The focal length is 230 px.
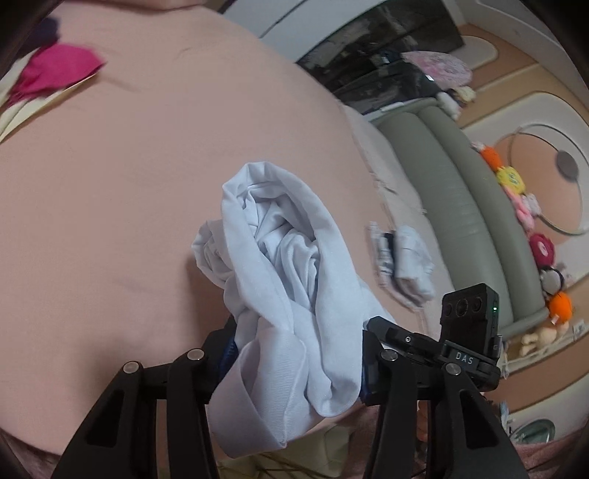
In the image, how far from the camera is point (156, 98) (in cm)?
21.5

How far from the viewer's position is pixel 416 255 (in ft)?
1.57

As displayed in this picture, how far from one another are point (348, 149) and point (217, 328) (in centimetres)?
71.7

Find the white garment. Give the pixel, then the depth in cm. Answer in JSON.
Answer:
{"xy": [280, 257], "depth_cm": 9.2}

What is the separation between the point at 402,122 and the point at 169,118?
1.45 meters

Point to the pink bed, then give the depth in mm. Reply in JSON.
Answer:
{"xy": [129, 176], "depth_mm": 167}

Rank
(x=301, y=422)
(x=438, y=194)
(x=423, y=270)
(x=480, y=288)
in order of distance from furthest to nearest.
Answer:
(x=438, y=194), (x=423, y=270), (x=480, y=288), (x=301, y=422)

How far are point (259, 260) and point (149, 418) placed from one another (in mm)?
71

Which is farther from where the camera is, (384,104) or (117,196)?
(384,104)

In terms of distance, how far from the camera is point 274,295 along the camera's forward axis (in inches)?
3.10

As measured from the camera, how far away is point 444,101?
1182mm

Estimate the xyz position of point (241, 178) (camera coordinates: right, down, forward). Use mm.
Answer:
(-24, -33, 101)

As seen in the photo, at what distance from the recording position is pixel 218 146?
26.8cm

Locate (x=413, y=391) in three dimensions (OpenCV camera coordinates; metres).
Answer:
(0.037, 0.044, 0.052)

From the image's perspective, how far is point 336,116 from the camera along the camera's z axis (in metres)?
0.83

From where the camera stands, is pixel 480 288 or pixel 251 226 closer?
pixel 251 226

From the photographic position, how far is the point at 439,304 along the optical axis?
2.125 ft

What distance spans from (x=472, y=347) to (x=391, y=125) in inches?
59.49

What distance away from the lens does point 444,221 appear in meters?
0.92
